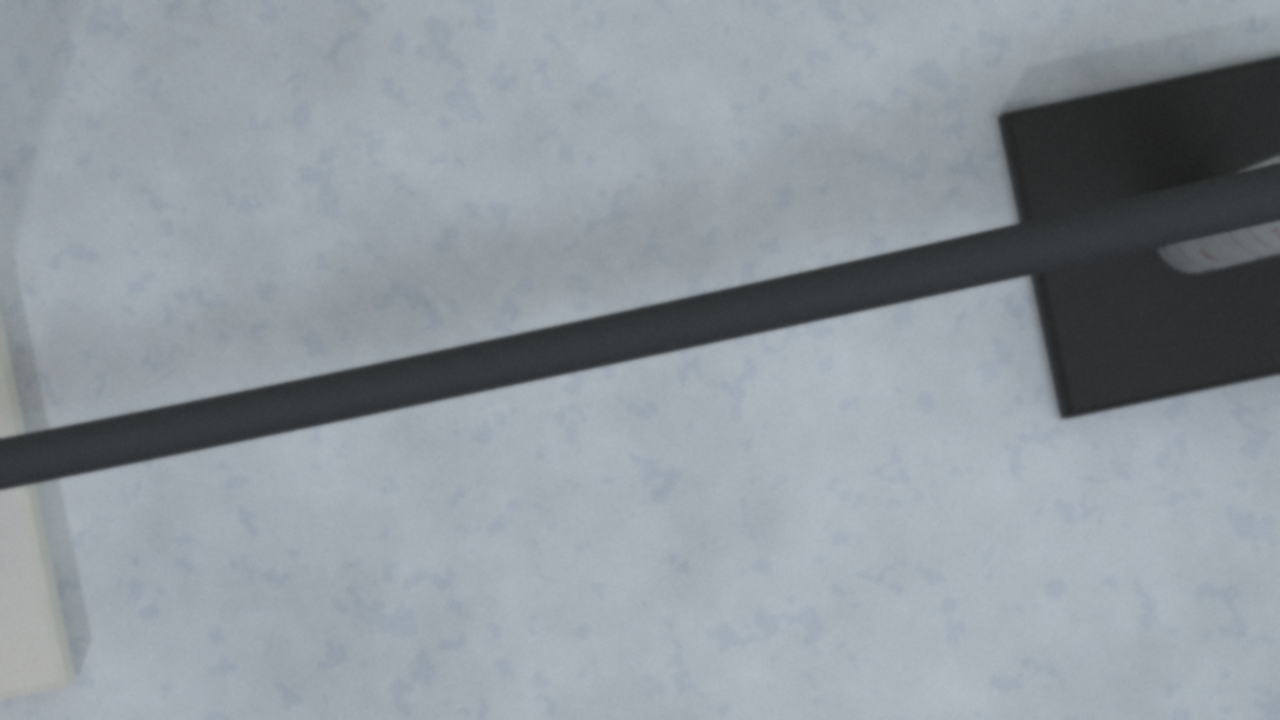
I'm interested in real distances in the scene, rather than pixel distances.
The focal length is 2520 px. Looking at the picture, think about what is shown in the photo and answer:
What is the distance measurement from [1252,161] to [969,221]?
0.267 feet

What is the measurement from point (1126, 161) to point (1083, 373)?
6.1cm

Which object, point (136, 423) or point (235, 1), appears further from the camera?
point (235, 1)

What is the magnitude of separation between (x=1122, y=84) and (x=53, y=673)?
0.350 m

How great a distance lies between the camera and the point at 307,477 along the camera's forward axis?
729 mm

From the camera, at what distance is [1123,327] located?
2.344 feet

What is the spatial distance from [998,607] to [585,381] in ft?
0.446

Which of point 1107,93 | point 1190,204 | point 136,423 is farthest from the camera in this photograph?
point 1107,93

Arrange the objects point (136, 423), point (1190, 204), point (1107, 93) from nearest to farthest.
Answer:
point (1190, 204) < point (136, 423) < point (1107, 93)

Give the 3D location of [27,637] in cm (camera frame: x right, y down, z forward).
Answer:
(-17.4, 7.9, 71.4)

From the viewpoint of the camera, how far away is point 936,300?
73.0 cm

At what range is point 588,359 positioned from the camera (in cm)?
56.9

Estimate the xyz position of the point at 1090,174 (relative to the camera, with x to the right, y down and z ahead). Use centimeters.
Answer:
(12.8, -5.3, 71.5)

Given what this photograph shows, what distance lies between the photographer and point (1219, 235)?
0.639m

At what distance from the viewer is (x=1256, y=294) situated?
715 mm

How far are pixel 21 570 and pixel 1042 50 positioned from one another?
329mm

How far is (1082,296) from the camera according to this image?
715 millimetres

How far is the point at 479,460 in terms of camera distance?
729 millimetres

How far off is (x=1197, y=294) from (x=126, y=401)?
12.16 inches

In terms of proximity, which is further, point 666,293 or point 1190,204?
point 666,293

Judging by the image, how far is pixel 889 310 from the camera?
730mm

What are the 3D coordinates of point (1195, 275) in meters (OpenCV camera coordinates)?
(0.158, -0.024, 0.715)
